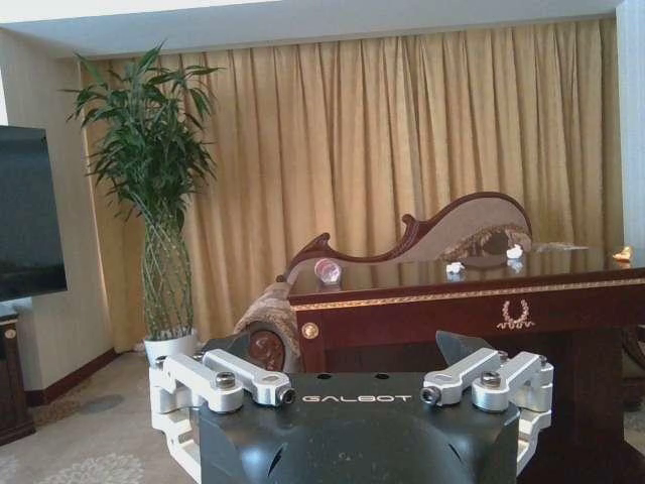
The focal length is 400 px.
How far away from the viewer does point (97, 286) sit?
3094mm

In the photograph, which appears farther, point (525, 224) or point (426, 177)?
point (426, 177)

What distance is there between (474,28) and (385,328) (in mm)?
2971

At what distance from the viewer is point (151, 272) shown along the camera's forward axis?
8.100 feet

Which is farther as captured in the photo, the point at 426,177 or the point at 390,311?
the point at 426,177

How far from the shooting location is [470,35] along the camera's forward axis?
311.1 centimetres

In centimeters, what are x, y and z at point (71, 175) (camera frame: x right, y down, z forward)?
(-186.1, -52.0, 288.6)

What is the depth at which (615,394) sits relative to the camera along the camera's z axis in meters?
1.48

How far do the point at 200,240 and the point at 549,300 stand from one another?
8.731 feet

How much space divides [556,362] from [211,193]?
2587 mm

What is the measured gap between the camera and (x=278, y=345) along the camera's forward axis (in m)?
1.75

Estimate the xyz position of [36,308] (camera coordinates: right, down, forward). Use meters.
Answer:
(-1.804, 0.383, 2.462)

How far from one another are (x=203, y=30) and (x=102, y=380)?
8.200 feet

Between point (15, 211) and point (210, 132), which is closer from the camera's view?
point (15, 211)

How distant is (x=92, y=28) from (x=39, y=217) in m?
1.22

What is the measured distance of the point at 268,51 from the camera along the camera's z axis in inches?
121.42

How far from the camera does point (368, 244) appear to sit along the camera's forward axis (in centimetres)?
320.2

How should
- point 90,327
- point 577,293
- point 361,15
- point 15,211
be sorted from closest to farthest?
point 577,293
point 15,211
point 361,15
point 90,327

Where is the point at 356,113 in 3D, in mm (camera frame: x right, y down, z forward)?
(247, -1048, 3115)

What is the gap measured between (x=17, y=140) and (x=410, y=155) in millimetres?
2553

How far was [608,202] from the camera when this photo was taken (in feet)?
10.47

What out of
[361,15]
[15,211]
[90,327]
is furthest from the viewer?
[90,327]

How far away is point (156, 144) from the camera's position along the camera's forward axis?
2368mm
